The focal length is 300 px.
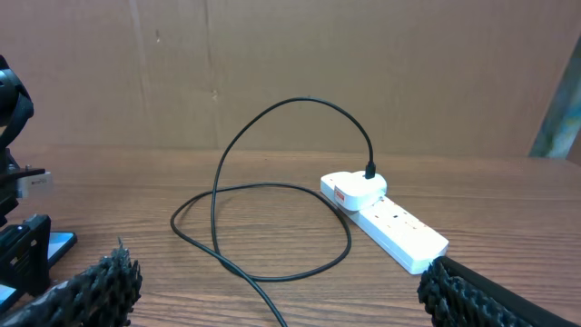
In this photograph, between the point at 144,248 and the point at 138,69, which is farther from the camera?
the point at 138,69

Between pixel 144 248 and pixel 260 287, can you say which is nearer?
pixel 260 287

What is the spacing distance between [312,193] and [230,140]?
247mm

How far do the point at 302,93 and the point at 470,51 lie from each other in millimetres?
316

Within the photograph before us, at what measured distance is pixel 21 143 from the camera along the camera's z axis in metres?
0.659

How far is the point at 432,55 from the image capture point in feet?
1.775

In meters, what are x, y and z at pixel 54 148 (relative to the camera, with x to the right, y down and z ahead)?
(-0.513, -0.030, 0.643)

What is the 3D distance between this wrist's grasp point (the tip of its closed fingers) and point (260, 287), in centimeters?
21.3

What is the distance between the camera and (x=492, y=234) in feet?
1.263

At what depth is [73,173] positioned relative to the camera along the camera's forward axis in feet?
1.755

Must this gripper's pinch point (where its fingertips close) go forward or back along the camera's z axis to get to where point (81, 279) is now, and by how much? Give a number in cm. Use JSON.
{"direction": "back", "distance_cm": 2.2}

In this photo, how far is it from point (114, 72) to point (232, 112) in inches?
9.68

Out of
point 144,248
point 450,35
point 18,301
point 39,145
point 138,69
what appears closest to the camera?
point 18,301

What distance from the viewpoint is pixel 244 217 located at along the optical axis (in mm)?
419

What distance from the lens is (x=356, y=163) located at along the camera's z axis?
0.576 metres

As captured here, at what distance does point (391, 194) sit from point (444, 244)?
0.151 m

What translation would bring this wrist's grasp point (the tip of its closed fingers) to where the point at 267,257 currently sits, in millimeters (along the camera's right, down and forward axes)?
(-24, 78, 253)

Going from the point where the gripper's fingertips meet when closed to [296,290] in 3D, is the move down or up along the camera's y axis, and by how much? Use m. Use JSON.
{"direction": "down", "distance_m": 0.098}

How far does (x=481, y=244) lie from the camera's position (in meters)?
0.367

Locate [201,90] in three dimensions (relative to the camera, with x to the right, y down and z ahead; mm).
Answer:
(-174, -144, 591)

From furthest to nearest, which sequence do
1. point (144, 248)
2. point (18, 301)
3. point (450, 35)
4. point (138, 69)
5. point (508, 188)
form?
point (138, 69), point (450, 35), point (508, 188), point (144, 248), point (18, 301)

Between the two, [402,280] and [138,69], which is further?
[138,69]

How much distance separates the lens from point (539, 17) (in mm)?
506

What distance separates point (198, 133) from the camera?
2.068 feet

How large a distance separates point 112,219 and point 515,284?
50.4 centimetres

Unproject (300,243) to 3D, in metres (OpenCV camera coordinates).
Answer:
(0.015, 0.102, 0.369)

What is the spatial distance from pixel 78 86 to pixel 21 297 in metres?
0.453
